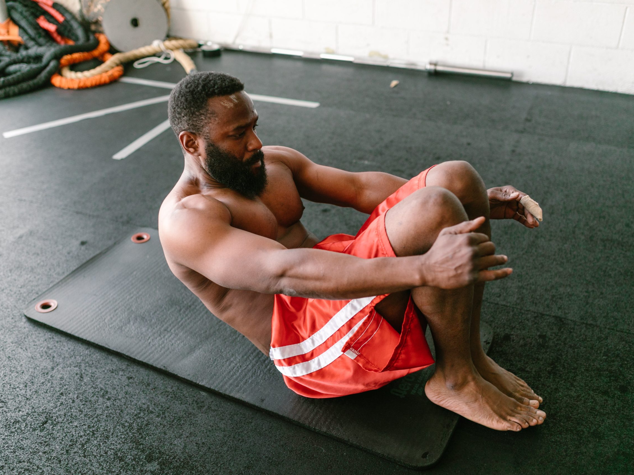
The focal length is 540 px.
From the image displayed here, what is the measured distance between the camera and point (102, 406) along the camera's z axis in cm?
174

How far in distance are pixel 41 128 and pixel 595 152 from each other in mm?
3809

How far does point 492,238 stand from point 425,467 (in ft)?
4.33

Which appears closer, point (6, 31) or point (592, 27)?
point (592, 27)

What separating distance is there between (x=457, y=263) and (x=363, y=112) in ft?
10.3

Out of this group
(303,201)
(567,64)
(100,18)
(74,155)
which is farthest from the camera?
(100,18)

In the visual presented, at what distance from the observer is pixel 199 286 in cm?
160

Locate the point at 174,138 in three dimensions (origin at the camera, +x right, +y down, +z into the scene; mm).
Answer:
(-983, -682, 3743)

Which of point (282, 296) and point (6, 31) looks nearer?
point (282, 296)

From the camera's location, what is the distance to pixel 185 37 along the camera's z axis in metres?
5.79

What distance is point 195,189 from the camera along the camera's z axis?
1607mm

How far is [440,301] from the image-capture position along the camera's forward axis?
1349 mm

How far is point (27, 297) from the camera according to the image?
228 centimetres

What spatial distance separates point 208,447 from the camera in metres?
1.58

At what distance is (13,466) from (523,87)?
14.1 ft

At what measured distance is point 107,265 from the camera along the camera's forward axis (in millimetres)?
2411

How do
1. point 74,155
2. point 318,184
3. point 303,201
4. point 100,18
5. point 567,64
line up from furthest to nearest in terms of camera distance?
point 100,18, point 567,64, point 74,155, point 303,201, point 318,184

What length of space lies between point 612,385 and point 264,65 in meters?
4.33

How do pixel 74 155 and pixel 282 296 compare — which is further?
pixel 74 155

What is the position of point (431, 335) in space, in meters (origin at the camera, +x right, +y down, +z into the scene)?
(0.39, 0.34, 1.86)

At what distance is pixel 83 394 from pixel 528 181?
7.99ft

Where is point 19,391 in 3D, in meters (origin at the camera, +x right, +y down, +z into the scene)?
(-0.99, 0.51, 1.82)

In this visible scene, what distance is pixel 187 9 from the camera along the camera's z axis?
5632 mm
